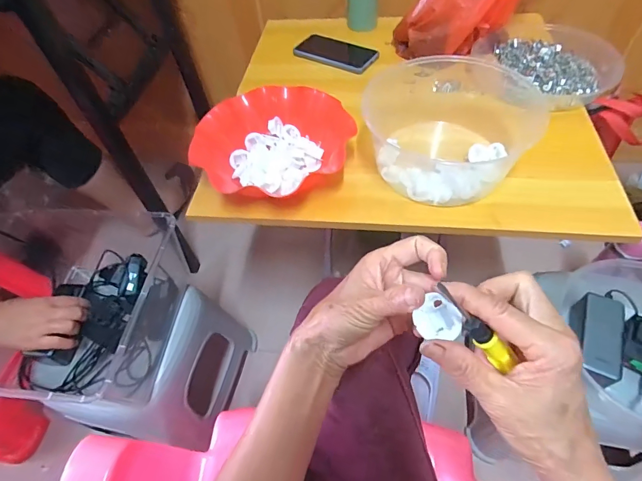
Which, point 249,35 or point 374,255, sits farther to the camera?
point 249,35

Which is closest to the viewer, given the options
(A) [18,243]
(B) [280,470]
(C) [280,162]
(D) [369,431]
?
(B) [280,470]

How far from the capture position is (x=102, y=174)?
99.5cm

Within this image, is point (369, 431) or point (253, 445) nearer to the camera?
point (253, 445)

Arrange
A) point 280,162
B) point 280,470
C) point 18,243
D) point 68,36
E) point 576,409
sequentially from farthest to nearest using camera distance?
point 18,243 → point 68,36 → point 280,162 → point 280,470 → point 576,409

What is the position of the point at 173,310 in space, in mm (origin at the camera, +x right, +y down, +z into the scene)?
(-259, 123, 667)

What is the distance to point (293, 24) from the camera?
0.849 m

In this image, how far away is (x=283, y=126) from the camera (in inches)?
23.86

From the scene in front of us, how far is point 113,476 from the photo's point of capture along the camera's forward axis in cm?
35.8

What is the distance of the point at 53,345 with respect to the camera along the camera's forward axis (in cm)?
59.6

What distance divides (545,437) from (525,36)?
781 millimetres

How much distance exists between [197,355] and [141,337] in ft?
0.349

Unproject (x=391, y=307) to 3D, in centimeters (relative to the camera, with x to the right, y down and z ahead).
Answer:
(4.7, 4.4, 25.3)

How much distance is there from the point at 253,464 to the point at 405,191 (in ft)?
1.255

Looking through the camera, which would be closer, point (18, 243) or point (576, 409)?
point (576, 409)

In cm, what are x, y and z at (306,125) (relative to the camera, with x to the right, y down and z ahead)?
(-2.2, -18.2, 59.8)

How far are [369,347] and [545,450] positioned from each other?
129 millimetres

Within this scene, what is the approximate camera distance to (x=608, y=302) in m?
0.582

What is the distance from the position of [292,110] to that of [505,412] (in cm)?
50.6

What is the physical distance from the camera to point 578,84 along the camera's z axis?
2.115 ft

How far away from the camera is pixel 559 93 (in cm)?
64.7

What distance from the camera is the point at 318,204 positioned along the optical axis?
0.537 meters

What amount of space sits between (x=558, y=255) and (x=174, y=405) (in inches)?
39.89
